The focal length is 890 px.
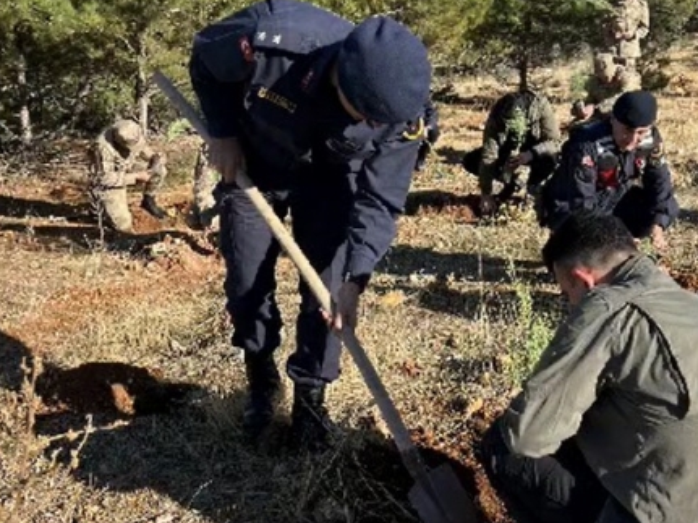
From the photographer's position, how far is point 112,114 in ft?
37.2

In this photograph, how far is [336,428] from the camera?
10.6 ft

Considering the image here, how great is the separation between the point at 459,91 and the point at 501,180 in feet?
42.9

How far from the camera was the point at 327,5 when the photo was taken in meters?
11.4

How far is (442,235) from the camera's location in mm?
6247

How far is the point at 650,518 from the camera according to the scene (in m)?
2.00

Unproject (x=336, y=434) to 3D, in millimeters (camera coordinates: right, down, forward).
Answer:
(-44, 608, 3178)

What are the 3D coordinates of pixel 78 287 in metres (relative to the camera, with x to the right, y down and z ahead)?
(-1.58, 0.15, 5.28)

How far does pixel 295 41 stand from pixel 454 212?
14.1 ft

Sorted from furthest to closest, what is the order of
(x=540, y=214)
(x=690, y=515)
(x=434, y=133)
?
1. (x=540, y=214)
2. (x=434, y=133)
3. (x=690, y=515)

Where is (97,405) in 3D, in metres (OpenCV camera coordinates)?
(-1.03, 0.59, 3.72)

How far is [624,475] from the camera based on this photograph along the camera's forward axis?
6.78 ft

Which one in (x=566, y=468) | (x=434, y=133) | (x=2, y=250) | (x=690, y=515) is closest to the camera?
(x=690, y=515)

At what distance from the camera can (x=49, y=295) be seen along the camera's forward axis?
5.12 meters

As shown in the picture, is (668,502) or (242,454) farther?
(242,454)

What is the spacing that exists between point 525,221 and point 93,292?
302 cm

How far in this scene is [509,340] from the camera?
3856 millimetres

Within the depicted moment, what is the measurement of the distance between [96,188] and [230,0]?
3151 mm

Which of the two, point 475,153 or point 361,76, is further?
point 475,153

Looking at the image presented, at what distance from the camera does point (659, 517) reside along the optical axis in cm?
199

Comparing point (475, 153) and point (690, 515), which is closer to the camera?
point (690, 515)

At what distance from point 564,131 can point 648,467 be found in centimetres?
973

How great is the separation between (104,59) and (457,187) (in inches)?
154
